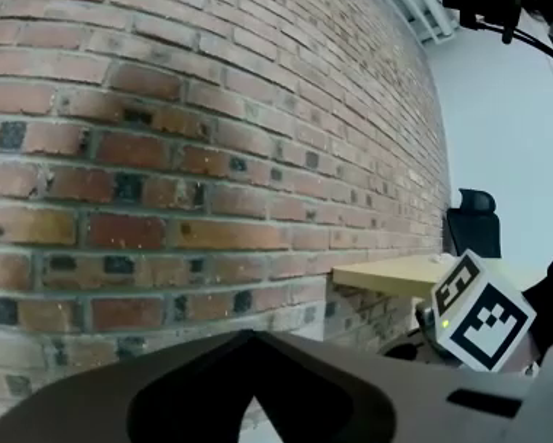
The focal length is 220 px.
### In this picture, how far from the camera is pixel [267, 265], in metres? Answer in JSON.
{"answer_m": 0.41}

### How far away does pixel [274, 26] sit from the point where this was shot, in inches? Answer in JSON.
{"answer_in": 17}

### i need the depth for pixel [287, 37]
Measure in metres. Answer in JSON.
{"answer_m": 0.47}

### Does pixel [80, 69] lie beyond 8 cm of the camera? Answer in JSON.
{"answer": true}

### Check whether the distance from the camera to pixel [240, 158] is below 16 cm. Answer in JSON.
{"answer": false}

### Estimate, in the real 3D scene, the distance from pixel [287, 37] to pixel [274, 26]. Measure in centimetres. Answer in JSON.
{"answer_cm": 4}

